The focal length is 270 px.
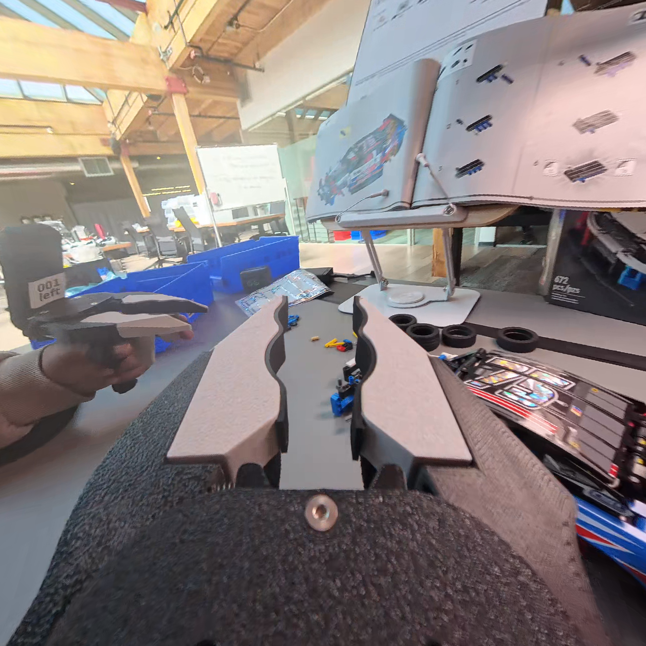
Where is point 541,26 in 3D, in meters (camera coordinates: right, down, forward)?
(0.236, -0.320, 0.293)

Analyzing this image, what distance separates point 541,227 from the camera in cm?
346.2

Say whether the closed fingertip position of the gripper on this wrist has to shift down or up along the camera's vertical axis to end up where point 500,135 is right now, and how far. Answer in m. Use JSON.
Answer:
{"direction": "up", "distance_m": 0.202}

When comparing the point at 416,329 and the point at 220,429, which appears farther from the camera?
the point at 416,329

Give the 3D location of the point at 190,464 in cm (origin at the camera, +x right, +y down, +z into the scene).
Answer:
(-3.0, 3.2, 6.1)

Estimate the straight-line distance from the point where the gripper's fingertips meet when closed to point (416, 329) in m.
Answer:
0.263

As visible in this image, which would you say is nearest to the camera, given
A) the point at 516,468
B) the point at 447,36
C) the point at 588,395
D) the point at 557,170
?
the point at 516,468

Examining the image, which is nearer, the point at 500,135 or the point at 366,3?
the point at 500,135

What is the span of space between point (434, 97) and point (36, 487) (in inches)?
24.84

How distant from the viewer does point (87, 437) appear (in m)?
0.306

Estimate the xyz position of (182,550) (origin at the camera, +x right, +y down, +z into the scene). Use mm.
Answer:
(-23, 38, 45)

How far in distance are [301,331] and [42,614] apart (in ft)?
1.412

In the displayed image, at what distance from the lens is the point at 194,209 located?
429.7 cm

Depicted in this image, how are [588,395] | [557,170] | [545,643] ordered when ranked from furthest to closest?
[557,170], [588,395], [545,643]

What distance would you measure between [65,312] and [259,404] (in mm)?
317

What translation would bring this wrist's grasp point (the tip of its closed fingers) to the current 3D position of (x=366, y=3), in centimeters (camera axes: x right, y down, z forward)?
(53.1, -390.8, 317.5)

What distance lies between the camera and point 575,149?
29.3cm

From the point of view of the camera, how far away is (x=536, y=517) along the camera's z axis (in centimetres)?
5.2

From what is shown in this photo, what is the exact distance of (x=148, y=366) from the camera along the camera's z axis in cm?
32.7

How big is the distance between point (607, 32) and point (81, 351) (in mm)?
635

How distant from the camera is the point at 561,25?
28.7 cm

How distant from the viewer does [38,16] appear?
376.9 cm

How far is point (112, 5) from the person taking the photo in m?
3.814

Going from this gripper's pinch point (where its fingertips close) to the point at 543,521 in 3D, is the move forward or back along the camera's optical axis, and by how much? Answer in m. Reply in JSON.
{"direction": "back", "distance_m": 0.101}

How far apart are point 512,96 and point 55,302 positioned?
1.832ft

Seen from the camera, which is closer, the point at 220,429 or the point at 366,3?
the point at 220,429

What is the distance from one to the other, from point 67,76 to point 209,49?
215.2 centimetres
